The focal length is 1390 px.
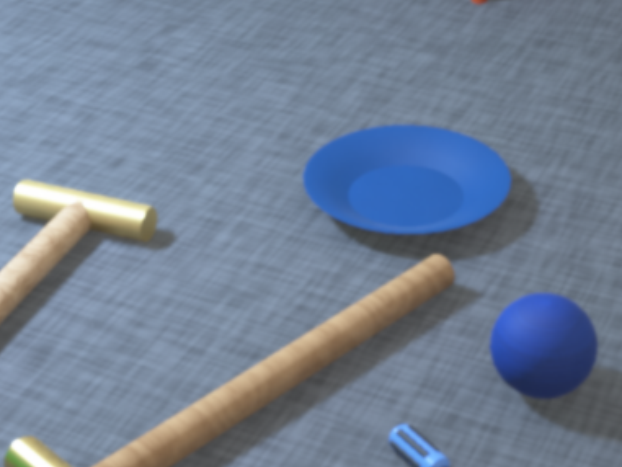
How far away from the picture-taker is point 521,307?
863mm

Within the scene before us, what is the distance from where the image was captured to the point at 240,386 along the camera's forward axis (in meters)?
0.86

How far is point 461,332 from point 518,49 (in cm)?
43.0

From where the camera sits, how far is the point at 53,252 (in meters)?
1.00

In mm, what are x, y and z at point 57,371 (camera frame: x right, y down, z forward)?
(-168, 91, 918)

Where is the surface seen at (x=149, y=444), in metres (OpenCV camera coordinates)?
(-0.096, 0.125, 0.820)

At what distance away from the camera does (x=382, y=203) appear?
107.4 cm

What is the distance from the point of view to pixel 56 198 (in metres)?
1.05

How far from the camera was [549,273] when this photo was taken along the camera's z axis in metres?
1.00

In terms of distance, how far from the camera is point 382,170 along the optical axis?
1.11 metres

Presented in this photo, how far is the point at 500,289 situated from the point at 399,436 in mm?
188

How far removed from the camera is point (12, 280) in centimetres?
96.5

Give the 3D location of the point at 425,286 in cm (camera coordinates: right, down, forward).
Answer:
(7.8, 3.6, 95.6)

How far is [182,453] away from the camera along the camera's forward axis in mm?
831
